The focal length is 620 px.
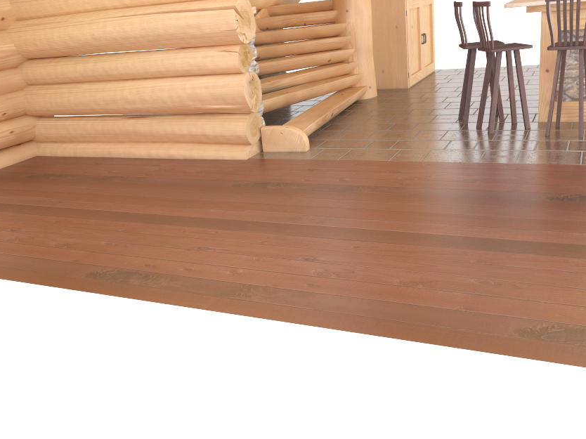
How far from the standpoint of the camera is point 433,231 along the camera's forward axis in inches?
165

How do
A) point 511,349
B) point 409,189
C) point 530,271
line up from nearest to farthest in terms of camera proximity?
point 511,349 < point 530,271 < point 409,189

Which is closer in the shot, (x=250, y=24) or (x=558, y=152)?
(x=558, y=152)

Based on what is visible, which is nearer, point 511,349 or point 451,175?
point 511,349

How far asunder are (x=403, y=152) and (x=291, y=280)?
2925mm

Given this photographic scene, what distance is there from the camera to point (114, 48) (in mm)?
6810

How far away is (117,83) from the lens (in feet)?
23.1

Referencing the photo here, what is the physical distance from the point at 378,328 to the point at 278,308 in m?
0.58

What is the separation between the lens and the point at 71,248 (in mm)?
4554

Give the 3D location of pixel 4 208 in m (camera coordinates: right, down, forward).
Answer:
(-2.68, -0.10, 5.70)

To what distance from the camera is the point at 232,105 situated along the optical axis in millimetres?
6414

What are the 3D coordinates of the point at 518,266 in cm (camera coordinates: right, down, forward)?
(128, 27, 358)

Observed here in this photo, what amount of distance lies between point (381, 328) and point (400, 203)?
186cm

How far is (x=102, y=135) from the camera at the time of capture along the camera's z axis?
24.0 feet

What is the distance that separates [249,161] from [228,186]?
86 cm

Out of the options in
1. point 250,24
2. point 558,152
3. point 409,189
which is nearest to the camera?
point 409,189

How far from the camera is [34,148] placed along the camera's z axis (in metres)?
7.80

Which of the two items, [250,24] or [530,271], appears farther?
[250,24]

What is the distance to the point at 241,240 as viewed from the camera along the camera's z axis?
437cm

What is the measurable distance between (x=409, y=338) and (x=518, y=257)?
110 centimetres

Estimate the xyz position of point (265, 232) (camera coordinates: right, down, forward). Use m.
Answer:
(-0.20, 0.10, 4.47)

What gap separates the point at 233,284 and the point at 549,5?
415 centimetres

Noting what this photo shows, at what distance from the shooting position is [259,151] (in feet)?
22.3
